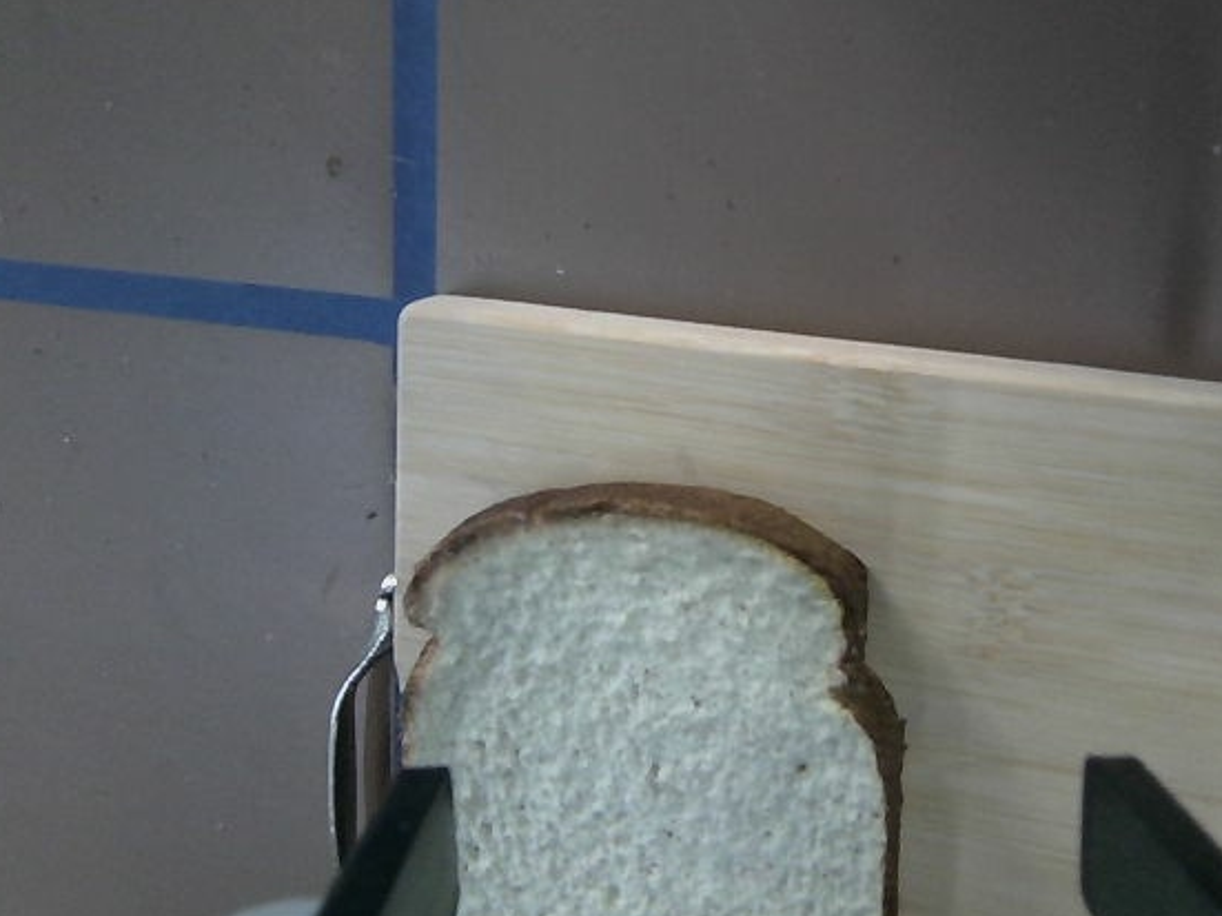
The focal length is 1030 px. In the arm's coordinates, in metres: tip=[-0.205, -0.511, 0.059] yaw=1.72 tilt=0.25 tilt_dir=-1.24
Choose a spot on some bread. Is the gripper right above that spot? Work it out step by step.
Bread: pixel (659, 717)
Going straight down, the gripper lands at: (790, 702)
Error right in the image ≈ -0.025 m
Error up in the image ≈ -0.006 m
Image right, in the arm's axes = (cos(yaw), sin(yaw)) = (cos(1.72), sin(1.72)) = (-0.149, 0.989)
Image up, in the arm's axes = (-sin(yaw), cos(yaw)) = (-0.989, -0.149)
Move = error right × image right + error up × image up = -0.025 × (-0.149, 0.989) + (-0.006) × (-0.989, -0.149) = (0.010, -0.024) m
New position = tip + move = (-0.205, -0.511) + (0.010, -0.024) = (-0.195, -0.535) m
Distance to move = √(0.010² + (-0.024)²) = 0.026 m
Lined up (within 0.02 m)? 0.026 ≥ 0.02, so no
